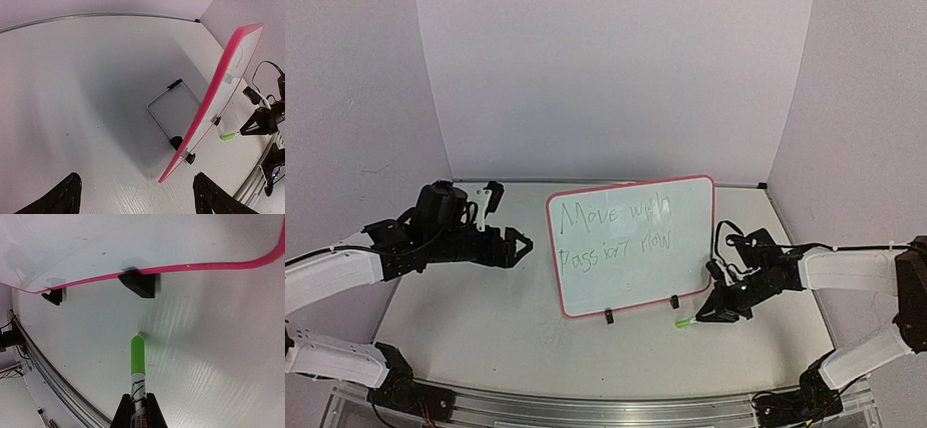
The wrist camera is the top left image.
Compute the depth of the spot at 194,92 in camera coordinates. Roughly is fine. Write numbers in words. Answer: four hundred thirty-six millimetres
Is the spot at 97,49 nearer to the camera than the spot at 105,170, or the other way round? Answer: the spot at 105,170
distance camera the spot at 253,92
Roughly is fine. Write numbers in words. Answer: three hundred twenty-eight millimetres
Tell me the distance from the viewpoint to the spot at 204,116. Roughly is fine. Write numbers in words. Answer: one hundred fifteen millimetres
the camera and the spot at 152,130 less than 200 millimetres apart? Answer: nope
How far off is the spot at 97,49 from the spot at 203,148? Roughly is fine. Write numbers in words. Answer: three hundred ninety millimetres
